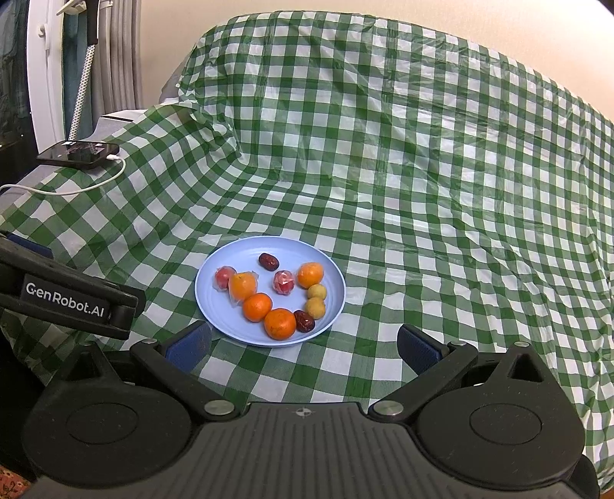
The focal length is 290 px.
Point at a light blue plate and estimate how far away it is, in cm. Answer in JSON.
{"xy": [238, 253], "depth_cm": 43.1}
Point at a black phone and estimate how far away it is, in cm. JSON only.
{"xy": [78, 153], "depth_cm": 32.5}
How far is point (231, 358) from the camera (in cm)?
30.8
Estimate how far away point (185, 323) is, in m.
0.33
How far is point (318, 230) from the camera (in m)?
0.52
